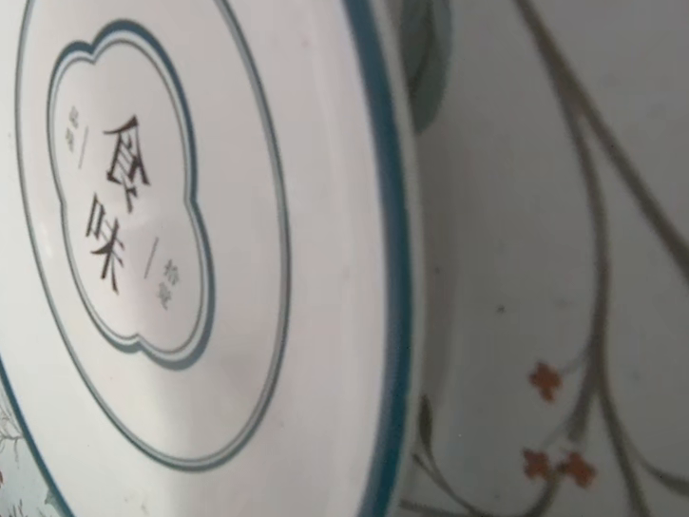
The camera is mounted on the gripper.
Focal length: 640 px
nearer the camera, the cloud plate seen at column 177, row 158 or point column 416, row 297 = Point column 416, row 297.
nearer the camera, point column 384, row 188 or point column 300, row 442 = Point column 384, row 188.
nearer the camera, point column 237, row 154 or point column 648, row 501 = Point column 648, row 501.
nearer the camera, point column 198, row 147 or point column 0, row 138 = Point column 198, row 147.
distance between the cloud plate seen at column 177, row 158 and point column 416, row 297 = 6.6 centimetres.
